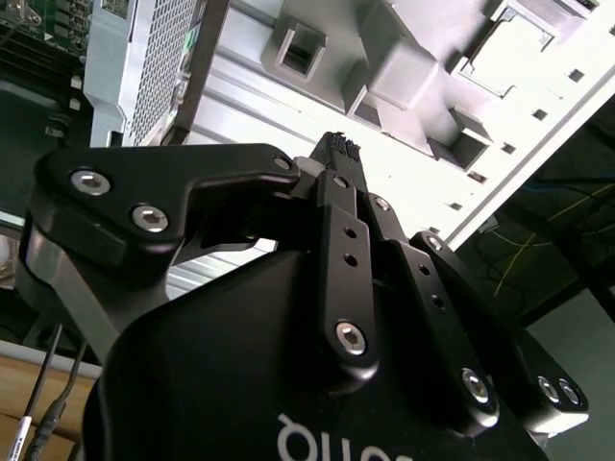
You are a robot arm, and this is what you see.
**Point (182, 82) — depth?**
The camera is 30.8 centimetres from point (182, 82).

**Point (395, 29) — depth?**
The camera is 21.5 centimetres from point (395, 29).

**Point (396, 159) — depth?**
The camera is 38.8 centimetres from point (396, 159).

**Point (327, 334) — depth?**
The camera is 6.8 centimetres from point (327, 334).

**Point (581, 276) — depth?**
The camera is 129.5 centimetres from point (581, 276).

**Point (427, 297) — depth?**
The camera is 9.5 centimetres from point (427, 297).

